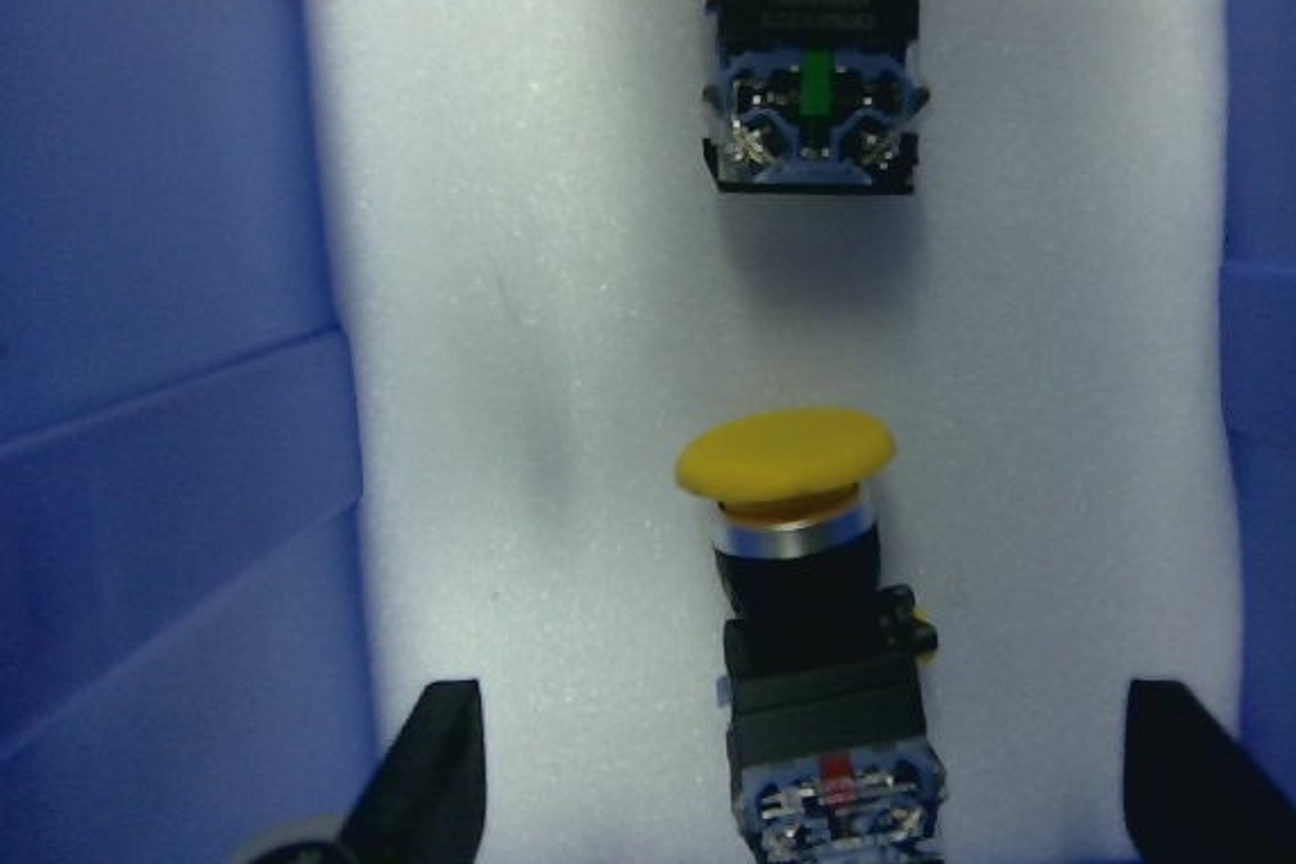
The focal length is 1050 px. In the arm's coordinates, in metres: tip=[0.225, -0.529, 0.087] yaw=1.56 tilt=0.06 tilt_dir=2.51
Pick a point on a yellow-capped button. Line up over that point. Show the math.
Yellow-capped button: at (779, 456)
Where the gripper would land: (801, 651)
Error right in the picture ≈ -0.003 m
Error up in the picture ≈ 0.033 m
Picture right, in the arm's axes = (cos(yaw), sin(yaw)) = (cos(1.56), sin(1.56)) = (0.011, 1.000)
Picture up, in the arm's axes = (-sin(yaw), cos(yaw)) = (-1.000, 0.011)
Move = error right × picture right + error up × picture up = -0.003 × (0.011, 1.000) + 0.033 × (-1.000, 0.011) = (-0.033, -0.003) m
New position = tip + move = (0.225, -0.529) + (-0.033, -0.003) = (0.192, -0.532) m
Length of the move = √((-0.033)² + (-0.003)²) = 0.033 m
Lined up before the move (within 0.02 m)? 0.033 ≥ 0.02, so no
